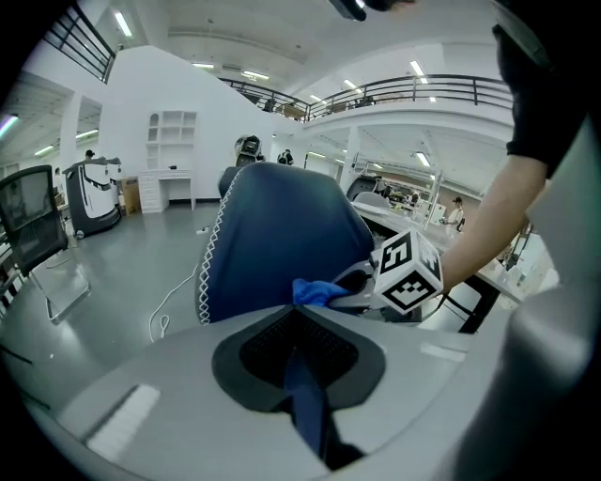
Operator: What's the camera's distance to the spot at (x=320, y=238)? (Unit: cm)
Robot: 30.5 cm
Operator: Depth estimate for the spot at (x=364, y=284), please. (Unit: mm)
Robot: 228 mm
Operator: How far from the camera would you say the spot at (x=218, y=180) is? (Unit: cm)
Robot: 272.9 cm
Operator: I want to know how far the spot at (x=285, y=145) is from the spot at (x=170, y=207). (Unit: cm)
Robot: 488.6 cm
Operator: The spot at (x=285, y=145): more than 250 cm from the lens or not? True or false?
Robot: True
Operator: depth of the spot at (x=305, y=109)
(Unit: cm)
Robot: 426.3 cm
